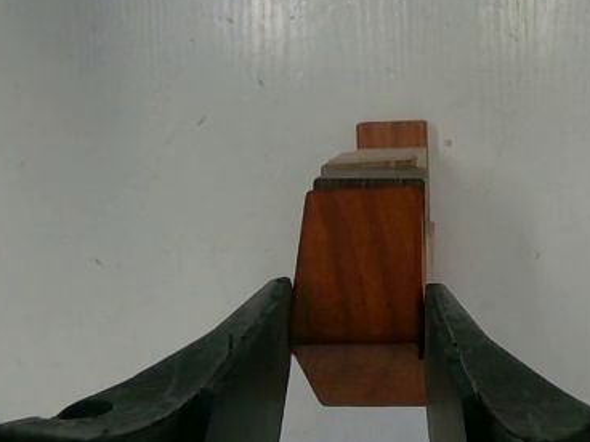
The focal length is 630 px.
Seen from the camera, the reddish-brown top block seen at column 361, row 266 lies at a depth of 146 millimeters.
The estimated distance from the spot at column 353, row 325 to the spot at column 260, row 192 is 161 millimeters.
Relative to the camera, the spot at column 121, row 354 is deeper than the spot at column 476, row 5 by 74 millimeters.
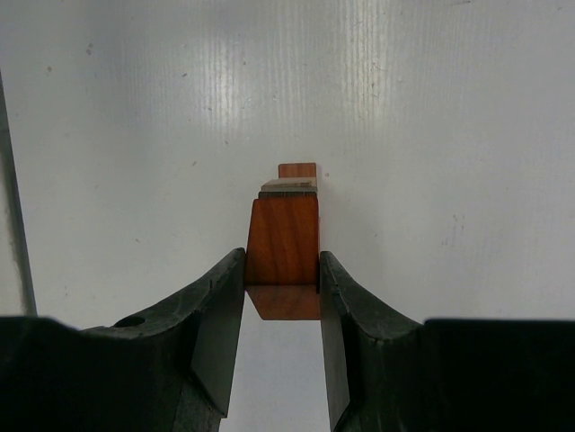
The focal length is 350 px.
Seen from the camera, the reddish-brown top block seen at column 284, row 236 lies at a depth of 153 millimeters.
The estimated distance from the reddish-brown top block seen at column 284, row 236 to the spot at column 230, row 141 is 164 millimeters.
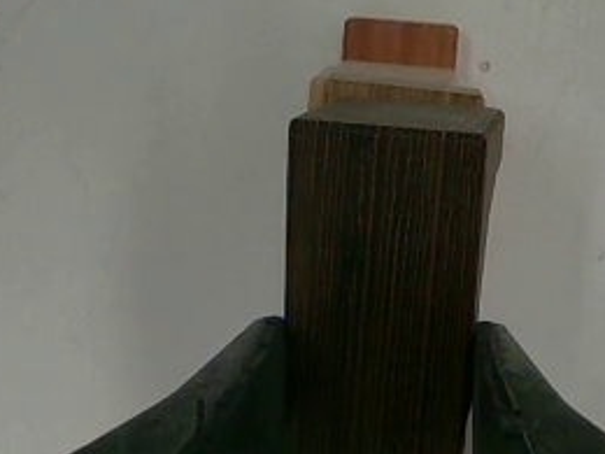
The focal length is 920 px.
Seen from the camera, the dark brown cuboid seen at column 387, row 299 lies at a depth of 142 millimeters.
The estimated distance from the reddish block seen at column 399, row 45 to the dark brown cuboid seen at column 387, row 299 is 117 millimeters.
